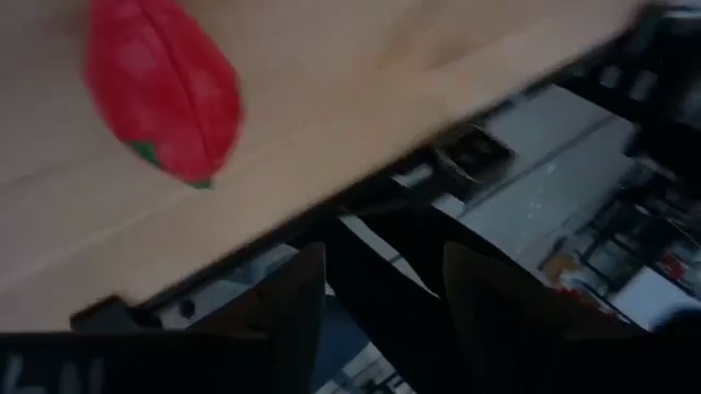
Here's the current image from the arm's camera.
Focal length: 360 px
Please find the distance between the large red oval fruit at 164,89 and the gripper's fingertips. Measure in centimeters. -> 8.7 cm
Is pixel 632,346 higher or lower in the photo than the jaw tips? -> lower
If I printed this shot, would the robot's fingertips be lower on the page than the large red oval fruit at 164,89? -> yes
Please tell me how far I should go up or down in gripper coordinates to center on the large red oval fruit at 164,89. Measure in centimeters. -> 5.1 cm up
